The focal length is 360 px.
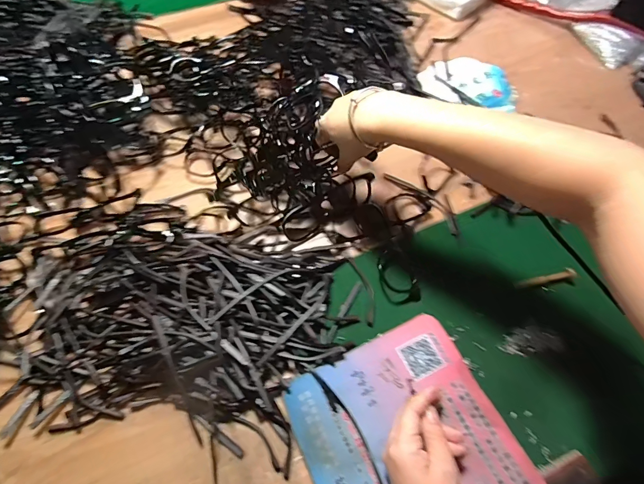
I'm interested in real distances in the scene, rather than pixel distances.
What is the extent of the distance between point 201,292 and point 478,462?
1.103 ft

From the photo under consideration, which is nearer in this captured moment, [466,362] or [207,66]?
[466,362]

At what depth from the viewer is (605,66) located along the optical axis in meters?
0.640

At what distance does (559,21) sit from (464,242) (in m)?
0.535

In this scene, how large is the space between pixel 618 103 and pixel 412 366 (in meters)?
0.575

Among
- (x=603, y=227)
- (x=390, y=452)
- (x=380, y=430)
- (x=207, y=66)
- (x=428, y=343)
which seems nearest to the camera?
(x=603, y=227)

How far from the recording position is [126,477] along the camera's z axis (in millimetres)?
350

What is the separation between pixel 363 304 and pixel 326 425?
136 millimetres

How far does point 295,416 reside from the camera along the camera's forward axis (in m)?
0.358

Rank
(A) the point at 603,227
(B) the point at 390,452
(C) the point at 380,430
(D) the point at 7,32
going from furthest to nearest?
(D) the point at 7,32 > (C) the point at 380,430 > (B) the point at 390,452 > (A) the point at 603,227

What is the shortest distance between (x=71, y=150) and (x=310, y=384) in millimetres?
455

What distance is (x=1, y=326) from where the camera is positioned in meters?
0.392

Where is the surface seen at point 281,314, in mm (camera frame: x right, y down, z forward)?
(-46, 82, 401)

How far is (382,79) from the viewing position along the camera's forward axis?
58.3 centimetres

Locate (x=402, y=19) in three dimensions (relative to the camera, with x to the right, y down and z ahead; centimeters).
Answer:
(14.7, -40.7, 65.7)

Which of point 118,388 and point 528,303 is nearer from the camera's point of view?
point 118,388

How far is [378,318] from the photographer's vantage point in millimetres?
419

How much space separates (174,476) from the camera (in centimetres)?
34.8

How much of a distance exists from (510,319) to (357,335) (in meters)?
0.183

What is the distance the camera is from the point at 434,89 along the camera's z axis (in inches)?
22.75

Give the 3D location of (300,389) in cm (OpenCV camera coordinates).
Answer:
(-2.2, 15.2, 36.9)

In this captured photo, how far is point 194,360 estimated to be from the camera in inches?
15.17
